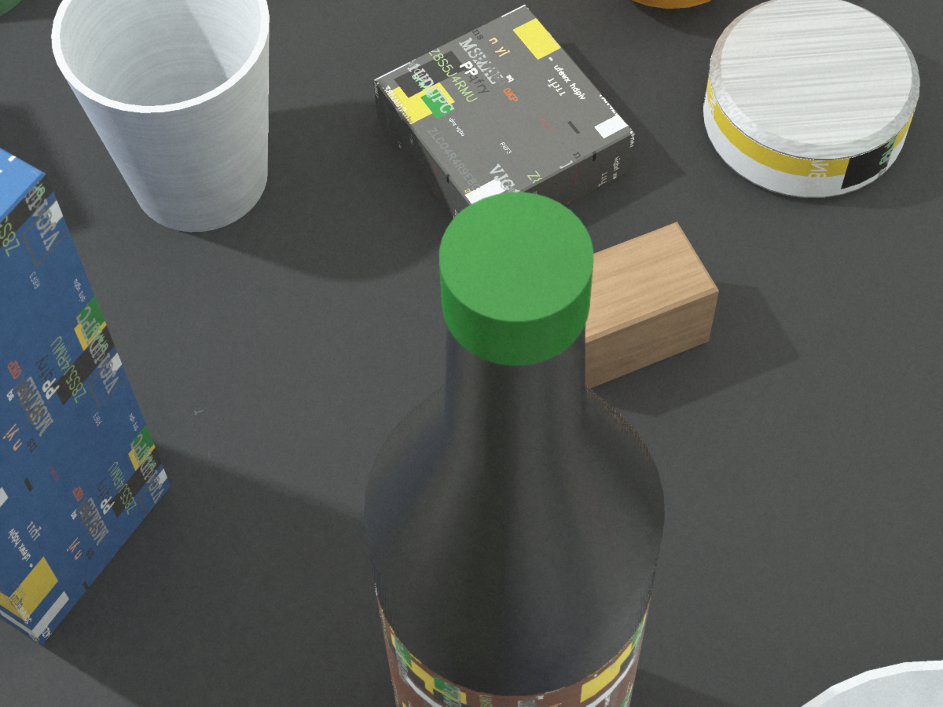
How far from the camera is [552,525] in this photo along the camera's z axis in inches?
15.27

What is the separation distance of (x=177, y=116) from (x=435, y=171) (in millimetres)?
118

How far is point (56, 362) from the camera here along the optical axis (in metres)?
0.520

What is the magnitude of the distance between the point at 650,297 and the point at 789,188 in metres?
0.099

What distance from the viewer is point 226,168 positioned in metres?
0.659

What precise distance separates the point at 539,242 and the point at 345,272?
36.1 centimetres

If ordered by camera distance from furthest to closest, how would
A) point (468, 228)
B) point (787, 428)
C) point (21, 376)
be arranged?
1. point (787, 428)
2. point (21, 376)
3. point (468, 228)

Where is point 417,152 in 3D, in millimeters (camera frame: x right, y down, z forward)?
(-22, -83, 696)

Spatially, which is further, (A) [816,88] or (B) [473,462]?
(A) [816,88]

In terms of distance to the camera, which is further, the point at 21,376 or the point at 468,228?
the point at 21,376

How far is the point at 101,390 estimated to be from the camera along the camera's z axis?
0.555m

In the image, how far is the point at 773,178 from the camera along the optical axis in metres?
0.689

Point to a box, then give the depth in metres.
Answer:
(503,117), 0.689 metres

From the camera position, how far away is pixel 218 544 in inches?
24.68

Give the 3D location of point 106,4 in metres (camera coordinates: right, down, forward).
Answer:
(-0.141, -0.135, 0.654)

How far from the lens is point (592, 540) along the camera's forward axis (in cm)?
39.7

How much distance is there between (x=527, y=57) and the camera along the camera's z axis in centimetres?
70.4

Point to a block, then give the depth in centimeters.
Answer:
[646,304], 62.8 centimeters

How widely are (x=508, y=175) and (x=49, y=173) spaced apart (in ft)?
0.643
